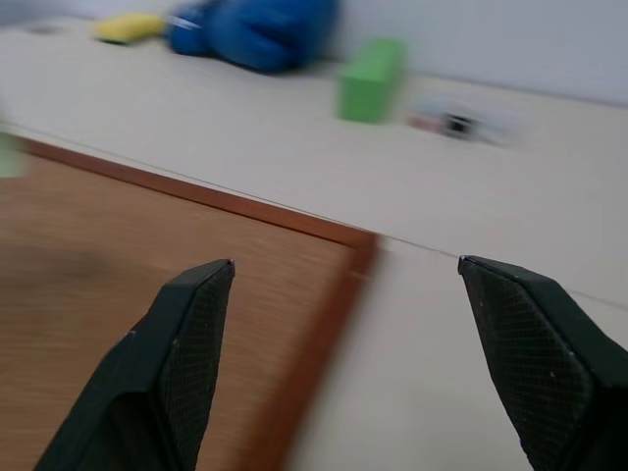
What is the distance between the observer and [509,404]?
0.261 ft

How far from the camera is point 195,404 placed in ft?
0.237

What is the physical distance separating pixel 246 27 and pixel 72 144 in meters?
0.277

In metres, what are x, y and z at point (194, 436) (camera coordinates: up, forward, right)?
(-0.038, 0.073, -0.021)

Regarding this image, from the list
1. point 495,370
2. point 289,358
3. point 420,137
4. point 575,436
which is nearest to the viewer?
point 575,436

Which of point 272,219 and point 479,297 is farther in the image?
point 272,219

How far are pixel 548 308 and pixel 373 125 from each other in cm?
40.4

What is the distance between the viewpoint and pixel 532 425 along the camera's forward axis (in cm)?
7.0

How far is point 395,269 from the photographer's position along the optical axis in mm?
260

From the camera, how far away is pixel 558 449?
65 millimetres

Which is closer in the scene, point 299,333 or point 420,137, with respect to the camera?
point 299,333

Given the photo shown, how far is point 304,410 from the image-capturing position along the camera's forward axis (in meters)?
0.180

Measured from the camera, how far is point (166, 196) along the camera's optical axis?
0.318 m

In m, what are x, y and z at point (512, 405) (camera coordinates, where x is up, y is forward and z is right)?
(-0.035, 0.078, 0.042)

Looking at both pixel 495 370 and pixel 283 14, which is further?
pixel 283 14

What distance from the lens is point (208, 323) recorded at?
0.080m

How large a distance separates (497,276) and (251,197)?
25.9cm

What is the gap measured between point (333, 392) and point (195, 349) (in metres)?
0.132

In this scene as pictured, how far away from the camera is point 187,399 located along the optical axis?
6.8cm

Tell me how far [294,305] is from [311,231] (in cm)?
7.4

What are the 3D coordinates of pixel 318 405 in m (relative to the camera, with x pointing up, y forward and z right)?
(-0.081, 0.182, 0.005)

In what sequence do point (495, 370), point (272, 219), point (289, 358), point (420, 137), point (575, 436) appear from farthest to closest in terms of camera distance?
point (420, 137) → point (272, 219) → point (289, 358) → point (495, 370) → point (575, 436)
